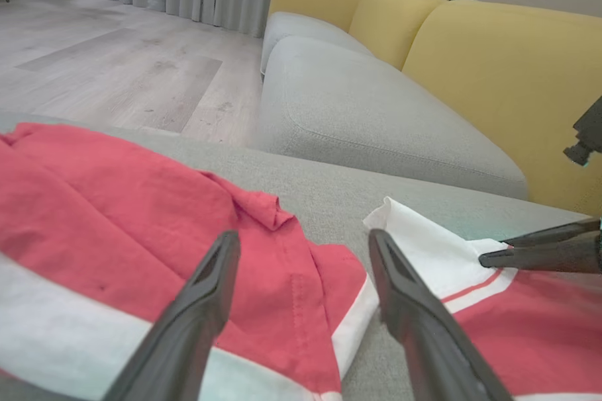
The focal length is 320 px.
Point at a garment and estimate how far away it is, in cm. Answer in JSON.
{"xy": [53, 227], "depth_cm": 12.6}
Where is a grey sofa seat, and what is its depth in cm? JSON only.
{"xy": [350, 116], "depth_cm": 61.3}
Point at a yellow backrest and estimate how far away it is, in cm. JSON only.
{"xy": [518, 63], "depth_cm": 82.8}
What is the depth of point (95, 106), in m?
1.149
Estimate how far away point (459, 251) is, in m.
0.245
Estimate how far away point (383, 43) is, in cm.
172.0
